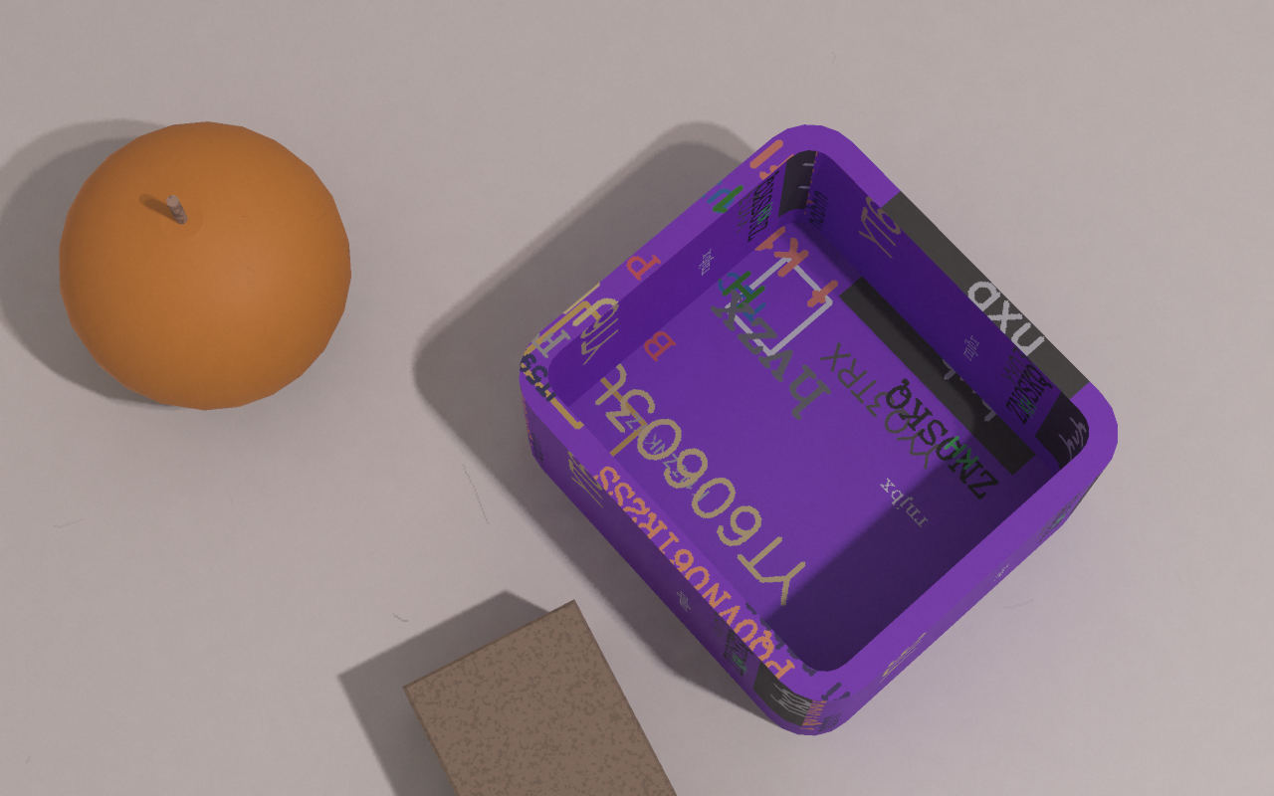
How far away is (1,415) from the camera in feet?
1.773

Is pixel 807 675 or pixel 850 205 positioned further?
pixel 850 205

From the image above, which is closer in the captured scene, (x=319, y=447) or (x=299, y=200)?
(x=299, y=200)

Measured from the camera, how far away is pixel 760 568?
0.527 metres

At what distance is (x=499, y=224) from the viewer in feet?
1.818

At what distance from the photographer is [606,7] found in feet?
1.871

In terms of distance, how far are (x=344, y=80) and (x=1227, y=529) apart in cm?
23.2

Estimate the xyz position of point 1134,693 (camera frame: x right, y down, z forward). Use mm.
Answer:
(110, 66, 522)

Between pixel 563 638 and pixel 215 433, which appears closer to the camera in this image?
pixel 563 638

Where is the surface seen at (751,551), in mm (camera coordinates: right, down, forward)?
(26, 35, 528)

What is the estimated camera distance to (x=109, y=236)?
0.494 m

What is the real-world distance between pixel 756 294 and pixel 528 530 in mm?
77

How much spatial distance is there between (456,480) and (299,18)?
123mm

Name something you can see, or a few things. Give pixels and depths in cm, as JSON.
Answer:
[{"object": "tray", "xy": [811, 426], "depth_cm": 53.6}]

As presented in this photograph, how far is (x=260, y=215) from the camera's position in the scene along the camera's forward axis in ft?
1.626

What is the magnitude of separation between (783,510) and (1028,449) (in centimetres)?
5.8

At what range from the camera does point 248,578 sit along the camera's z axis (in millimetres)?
529

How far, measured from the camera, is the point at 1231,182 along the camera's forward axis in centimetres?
55.7
